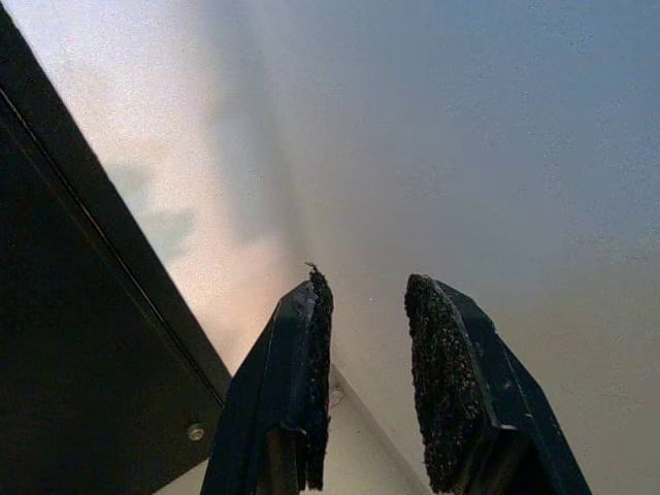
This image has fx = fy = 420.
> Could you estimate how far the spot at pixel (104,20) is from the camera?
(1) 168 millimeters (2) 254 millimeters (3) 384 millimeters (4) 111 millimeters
3
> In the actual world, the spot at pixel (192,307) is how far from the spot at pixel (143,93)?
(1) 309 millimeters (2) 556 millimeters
1
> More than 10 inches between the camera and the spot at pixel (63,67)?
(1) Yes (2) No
1
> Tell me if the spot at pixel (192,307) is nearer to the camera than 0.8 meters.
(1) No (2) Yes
2
